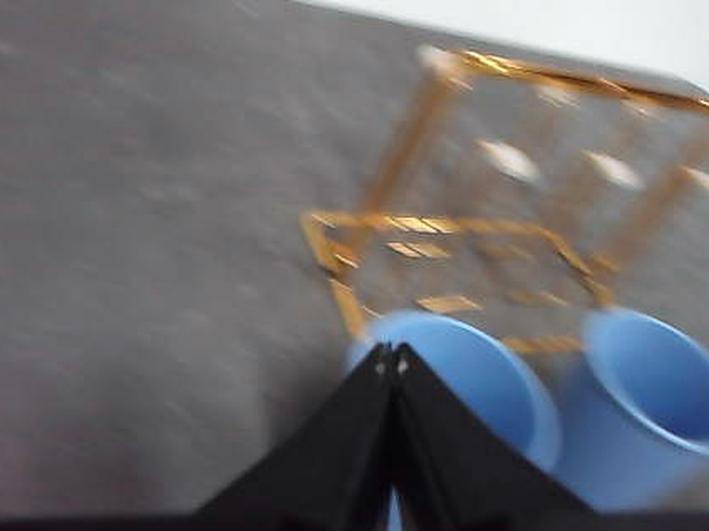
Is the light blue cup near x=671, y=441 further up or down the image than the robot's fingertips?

Down.

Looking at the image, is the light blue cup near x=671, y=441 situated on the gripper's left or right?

Right.

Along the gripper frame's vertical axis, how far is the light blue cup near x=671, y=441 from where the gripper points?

Down 134 millimetres.

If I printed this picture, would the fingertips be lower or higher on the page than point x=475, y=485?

Higher.

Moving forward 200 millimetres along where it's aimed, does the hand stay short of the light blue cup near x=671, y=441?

No.

